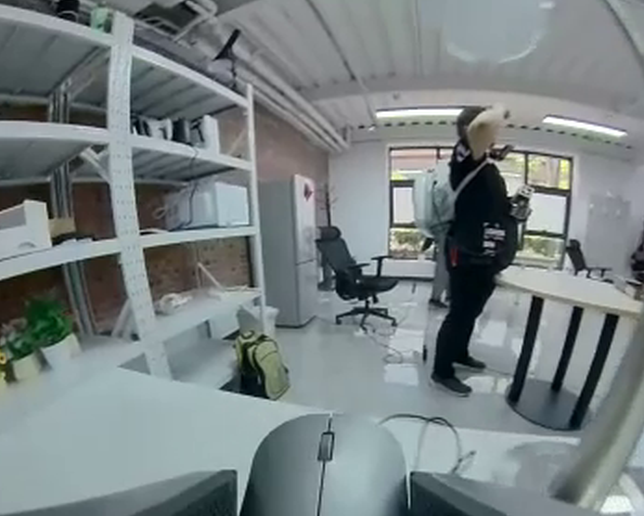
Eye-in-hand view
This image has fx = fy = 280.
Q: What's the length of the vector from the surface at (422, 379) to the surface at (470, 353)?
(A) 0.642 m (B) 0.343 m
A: (A) 0.642 m
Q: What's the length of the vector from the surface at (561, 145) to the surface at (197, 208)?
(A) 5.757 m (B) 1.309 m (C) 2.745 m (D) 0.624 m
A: (A) 5.757 m
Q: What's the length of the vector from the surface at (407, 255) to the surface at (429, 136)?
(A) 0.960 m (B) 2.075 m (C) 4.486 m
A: (B) 2.075 m
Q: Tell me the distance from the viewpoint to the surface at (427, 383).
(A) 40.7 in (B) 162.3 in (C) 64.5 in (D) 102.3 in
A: (C) 64.5 in
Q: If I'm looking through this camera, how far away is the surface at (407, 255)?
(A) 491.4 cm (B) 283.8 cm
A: (A) 491.4 cm
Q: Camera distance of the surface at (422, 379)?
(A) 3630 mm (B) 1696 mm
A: (B) 1696 mm
